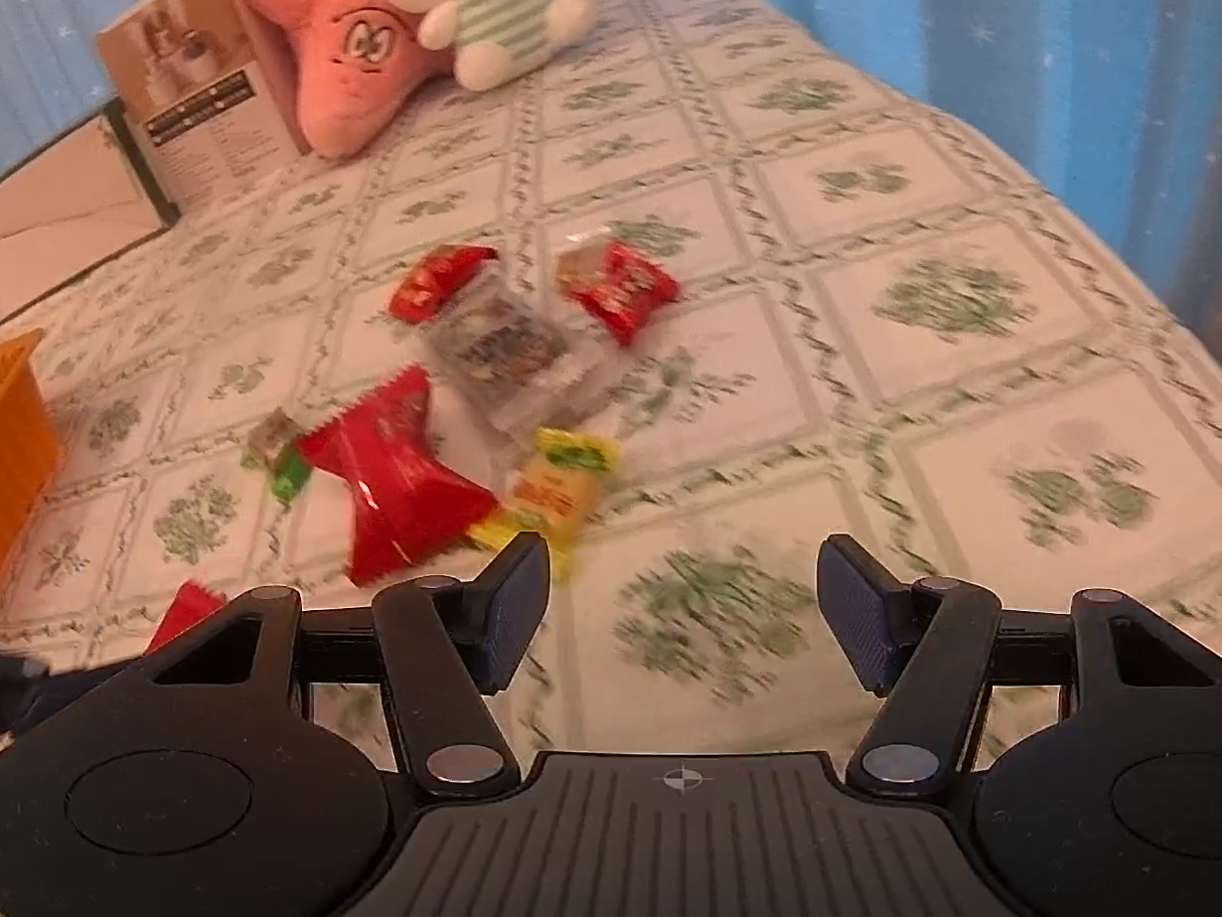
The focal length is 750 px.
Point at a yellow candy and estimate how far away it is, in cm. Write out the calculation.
Location: (555, 490)
Edges: (513, 478), (592, 519)
Apparent span = √((592 - 513)² + (519 - 478)²) = 89 px
Actual span ≈ 2.6 cm
Depth = focal length × actual span / apparent span = 750 × 2.6 / 89 = 21.9 cm
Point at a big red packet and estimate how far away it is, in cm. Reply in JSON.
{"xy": [396, 480], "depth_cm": 20.6}
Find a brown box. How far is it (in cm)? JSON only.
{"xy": [198, 82], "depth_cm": 45.8}
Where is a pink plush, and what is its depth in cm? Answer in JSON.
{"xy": [357, 53], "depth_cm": 47.6}
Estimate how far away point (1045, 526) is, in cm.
17.2
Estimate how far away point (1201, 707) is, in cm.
5.6
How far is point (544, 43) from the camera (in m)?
0.489
